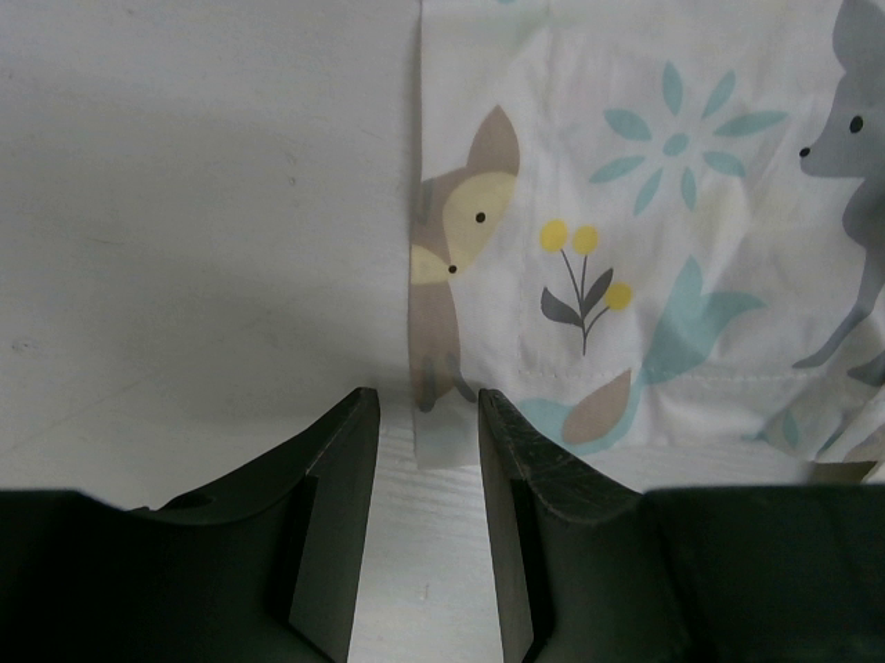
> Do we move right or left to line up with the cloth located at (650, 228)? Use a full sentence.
To line up with the cloth, the gripper must shift right.
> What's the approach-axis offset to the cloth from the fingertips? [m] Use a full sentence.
The remaining forward travel before the fingers are even with the cloth is 0.031 m.
